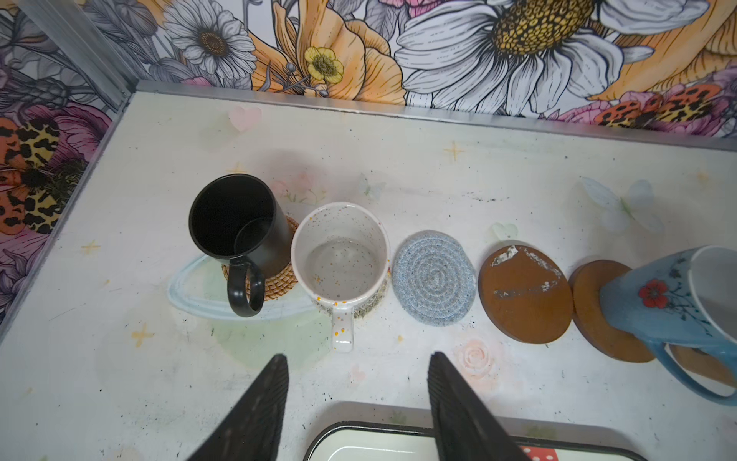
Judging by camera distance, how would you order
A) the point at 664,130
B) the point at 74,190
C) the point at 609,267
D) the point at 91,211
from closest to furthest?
the point at 609,267 → the point at 91,211 → the point at 74,190 → the point at 664,130

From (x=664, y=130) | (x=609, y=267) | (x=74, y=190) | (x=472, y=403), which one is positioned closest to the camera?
(x=472, y=403)

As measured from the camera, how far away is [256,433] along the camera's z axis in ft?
0.225

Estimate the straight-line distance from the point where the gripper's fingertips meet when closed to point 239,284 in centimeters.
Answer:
17.9

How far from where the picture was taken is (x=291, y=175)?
37.8cm

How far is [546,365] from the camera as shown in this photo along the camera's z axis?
295 mm

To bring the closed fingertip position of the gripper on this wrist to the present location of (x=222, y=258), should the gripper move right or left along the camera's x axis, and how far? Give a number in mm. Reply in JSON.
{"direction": "left", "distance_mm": 119}

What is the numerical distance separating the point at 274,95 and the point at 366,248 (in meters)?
0.310

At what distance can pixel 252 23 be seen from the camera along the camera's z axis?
36.0 cm

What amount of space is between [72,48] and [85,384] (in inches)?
17.19

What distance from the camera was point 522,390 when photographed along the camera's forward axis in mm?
286

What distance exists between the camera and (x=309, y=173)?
38.1cm

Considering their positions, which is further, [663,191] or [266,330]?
[663,191]

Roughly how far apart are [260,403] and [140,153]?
45.5 centimetres

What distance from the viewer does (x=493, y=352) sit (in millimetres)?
299

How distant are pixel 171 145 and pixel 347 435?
431 mm

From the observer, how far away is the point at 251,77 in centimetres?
44.0

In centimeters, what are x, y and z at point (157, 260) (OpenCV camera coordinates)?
(-25.5, 4.5, 32.8)

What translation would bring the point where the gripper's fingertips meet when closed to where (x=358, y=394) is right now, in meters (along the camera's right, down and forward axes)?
(0.000, 0.124, 0.187)

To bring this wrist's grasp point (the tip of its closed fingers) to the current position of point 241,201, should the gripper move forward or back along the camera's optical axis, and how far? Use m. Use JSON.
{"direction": "forward", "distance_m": 0.191}

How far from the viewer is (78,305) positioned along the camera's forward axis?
1.005ft

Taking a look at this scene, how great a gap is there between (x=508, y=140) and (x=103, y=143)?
63.7 cm

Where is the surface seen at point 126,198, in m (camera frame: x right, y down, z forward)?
(-0.322, -0.031, 0.359)

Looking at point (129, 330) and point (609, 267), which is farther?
point (609, 267)

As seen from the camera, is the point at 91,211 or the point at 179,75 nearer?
the point at 91,211

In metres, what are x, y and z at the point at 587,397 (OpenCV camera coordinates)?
(0.251, 0.180, 0.285)

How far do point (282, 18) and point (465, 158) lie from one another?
0.316 metres
